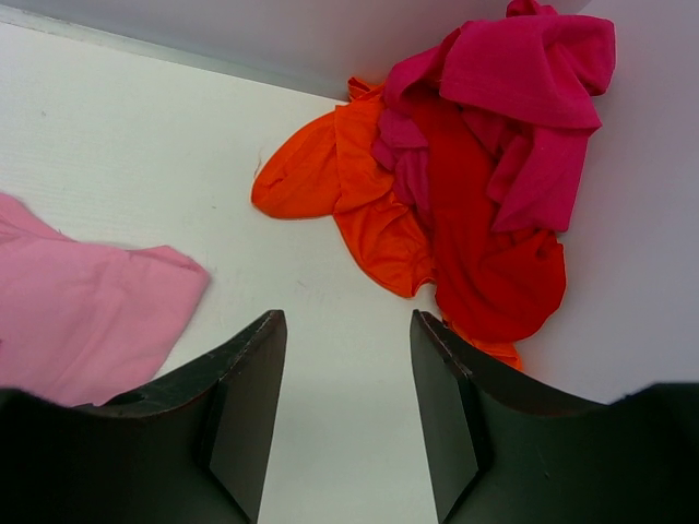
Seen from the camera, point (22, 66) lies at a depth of 415 millimetres.
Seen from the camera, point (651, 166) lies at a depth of 375 millimetres.
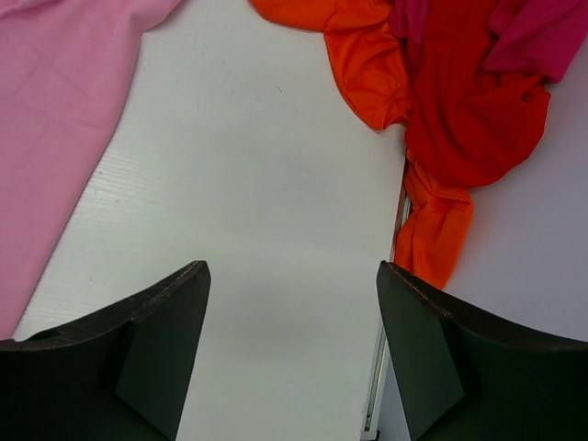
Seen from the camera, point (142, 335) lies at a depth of 86 millimetres.
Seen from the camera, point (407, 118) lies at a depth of 441 millimetres.
